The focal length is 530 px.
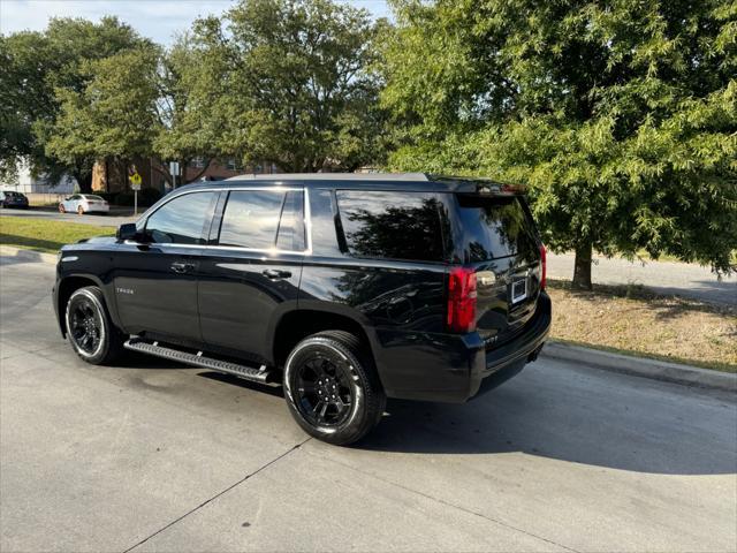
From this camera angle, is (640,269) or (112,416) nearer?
(112,416)

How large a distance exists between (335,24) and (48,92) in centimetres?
2989

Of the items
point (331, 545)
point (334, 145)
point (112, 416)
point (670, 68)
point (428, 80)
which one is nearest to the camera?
point (331, 545)

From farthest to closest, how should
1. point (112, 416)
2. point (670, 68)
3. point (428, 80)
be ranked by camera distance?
point (428, 80)
point (670, 68)
point (112, 416)

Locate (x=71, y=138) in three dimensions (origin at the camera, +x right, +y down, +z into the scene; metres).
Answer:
(-20.67, -9.59, 36.66)

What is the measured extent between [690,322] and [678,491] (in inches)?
197

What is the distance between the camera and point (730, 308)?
883cm

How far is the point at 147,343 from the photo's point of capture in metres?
4.79

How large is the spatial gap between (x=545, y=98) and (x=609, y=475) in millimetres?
5691

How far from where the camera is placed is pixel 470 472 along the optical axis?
342 centimetres

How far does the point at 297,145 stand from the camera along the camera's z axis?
1110 inches

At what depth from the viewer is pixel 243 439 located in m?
3.78

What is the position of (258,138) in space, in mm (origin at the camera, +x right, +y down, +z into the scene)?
(-5626, -7040, 26906)

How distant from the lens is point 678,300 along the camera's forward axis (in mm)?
9102

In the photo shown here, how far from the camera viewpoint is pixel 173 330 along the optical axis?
4.52 m

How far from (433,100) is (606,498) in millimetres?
6470

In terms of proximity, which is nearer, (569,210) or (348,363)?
(348,363)

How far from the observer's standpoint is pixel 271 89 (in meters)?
28.6

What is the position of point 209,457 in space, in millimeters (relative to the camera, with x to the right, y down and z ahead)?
(-1066, 1212, 3514)

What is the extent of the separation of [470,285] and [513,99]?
5.94 meters

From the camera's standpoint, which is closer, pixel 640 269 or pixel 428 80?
pixel 428 80

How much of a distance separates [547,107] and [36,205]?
47660mm

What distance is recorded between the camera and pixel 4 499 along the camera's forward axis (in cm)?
299
